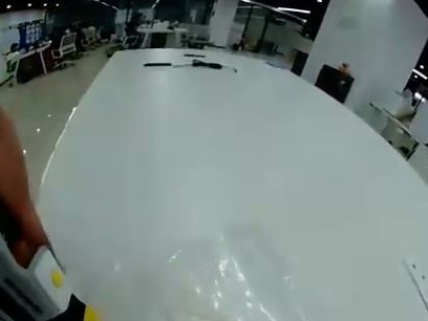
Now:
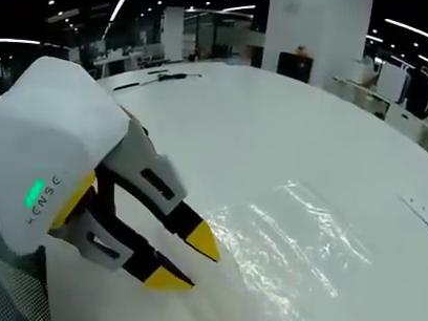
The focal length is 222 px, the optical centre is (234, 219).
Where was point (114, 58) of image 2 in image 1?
[159, 29]
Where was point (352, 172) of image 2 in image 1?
[363, 222]
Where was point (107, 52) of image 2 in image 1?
[153, 22]
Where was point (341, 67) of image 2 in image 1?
[380, 95]
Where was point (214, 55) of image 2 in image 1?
[258, 49]
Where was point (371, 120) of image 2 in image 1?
[397, 160]
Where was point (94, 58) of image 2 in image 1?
[140, 25]
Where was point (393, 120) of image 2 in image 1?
[419, 162]
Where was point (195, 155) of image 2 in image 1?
[201, 166]
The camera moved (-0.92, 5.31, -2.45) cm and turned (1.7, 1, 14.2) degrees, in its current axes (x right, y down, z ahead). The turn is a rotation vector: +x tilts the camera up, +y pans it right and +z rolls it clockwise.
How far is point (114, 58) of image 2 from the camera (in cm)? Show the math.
Match in image 1: (159, 29)
Lens distortion: too large to triangulate
Depth by eye ~ 333.9 cm
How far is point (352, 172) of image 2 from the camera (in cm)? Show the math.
Match in image 1: (363, 222)
Lens distortion: too large to triangulate
Depth by eye ~ 39.6 cm
